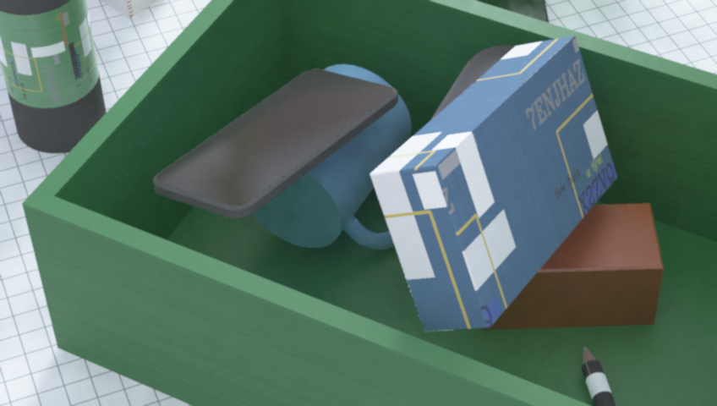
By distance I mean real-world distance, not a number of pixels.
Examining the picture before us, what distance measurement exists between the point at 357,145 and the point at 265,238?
3.67 inches

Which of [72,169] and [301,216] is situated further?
[301,216]

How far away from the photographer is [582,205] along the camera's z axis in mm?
871

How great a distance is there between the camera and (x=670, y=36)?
110.7 centimetres

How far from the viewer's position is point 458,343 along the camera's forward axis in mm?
916

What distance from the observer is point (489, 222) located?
30.92 inches

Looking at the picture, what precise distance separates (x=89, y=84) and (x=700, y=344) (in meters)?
0.413

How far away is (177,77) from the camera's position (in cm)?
92.2

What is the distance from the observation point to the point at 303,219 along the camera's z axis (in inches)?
36.73

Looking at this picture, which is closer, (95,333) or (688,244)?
(95,333)

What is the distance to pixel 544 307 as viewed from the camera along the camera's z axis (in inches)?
35.74

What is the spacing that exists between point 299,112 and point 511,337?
0.584ft

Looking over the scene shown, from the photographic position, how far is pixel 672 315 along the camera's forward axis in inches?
36.50

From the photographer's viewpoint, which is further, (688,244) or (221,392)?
(688,244)

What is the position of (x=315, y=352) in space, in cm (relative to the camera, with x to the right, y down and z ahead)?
(-2.1, 7.5, 79.7)

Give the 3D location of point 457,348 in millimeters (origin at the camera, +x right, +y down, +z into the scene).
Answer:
(57, 83, 913)

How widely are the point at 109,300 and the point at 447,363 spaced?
8.12 inches
